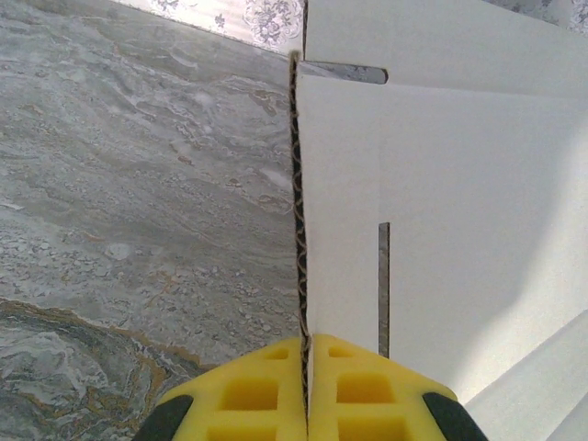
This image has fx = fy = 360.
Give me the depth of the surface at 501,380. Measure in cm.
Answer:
16.9
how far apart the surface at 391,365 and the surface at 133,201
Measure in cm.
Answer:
16.4
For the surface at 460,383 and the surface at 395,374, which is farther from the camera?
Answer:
surface at 460,383
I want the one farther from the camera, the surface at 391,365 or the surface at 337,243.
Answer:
surface at 337,243
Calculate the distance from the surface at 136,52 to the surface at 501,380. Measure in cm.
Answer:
36.2
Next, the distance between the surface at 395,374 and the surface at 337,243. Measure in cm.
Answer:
3.9
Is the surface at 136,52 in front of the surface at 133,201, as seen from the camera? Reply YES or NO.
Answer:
NO
